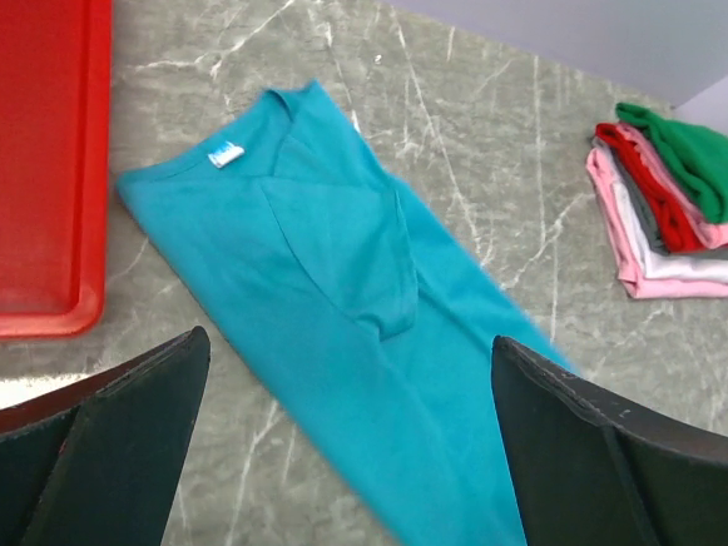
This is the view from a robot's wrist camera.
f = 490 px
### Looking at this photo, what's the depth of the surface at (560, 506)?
About 9.3 cm

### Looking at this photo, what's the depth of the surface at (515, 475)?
About 12.2 cm

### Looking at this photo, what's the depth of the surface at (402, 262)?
About 47.0 cm

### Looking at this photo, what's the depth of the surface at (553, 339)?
About 53.5 cm

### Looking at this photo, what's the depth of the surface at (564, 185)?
About 63.8 cm

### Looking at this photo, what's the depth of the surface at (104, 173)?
About 30.3 cm

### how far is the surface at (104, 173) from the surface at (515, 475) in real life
About 29.2 cm

